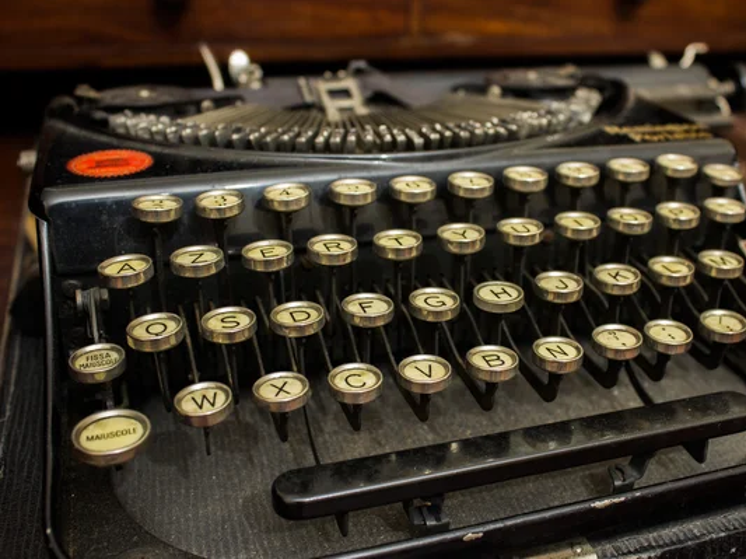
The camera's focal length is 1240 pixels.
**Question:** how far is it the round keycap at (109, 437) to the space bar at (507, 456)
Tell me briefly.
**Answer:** Estimated: 3.7 in.

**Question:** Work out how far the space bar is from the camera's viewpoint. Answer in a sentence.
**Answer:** Its depth is about 11.9 in.

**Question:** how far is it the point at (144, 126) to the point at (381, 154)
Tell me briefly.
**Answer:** Roughly 3.0 in.

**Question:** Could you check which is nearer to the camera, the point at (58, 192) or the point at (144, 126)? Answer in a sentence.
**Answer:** The point at (58, 192) is nearer the lens.

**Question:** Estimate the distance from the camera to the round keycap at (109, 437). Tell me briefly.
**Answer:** About 11.3 in.

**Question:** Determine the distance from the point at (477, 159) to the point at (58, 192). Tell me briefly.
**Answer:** Approximately 4.6 in.

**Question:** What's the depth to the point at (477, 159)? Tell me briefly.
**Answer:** Somewhere near 14.2 in.

